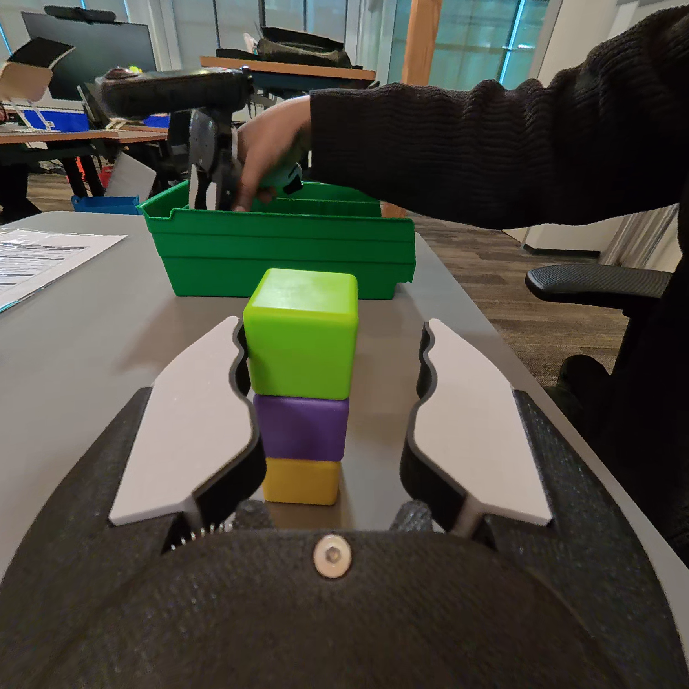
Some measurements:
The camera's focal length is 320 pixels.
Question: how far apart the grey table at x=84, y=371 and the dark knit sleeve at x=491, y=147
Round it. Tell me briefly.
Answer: 42 cm

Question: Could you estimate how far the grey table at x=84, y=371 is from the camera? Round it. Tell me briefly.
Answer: About 26 cm.

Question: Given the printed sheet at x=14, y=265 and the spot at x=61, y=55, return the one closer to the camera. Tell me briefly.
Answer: The nearer one is the printed sheet at x=14, y=265.

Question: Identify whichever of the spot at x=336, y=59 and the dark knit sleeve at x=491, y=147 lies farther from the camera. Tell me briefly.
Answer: The spot at x=336, y=59 is the more distant one.

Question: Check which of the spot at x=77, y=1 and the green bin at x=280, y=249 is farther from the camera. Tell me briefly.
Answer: That's the spot at x=77, y=1.

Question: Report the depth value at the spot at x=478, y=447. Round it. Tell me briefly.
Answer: Close to 7 cm.

